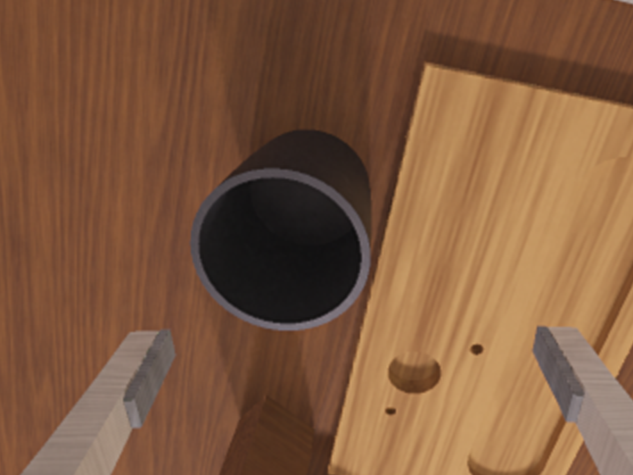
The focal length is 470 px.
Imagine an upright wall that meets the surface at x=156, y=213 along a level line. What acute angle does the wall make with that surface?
about 90°

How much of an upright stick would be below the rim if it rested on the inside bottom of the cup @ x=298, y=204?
about 5 centimetres

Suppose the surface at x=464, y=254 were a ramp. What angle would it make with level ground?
about 0°

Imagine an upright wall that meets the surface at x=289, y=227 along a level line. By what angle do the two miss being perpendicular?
about 0°

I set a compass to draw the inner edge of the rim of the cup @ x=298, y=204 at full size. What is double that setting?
about 5 centimetres

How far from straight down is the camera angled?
about 28°

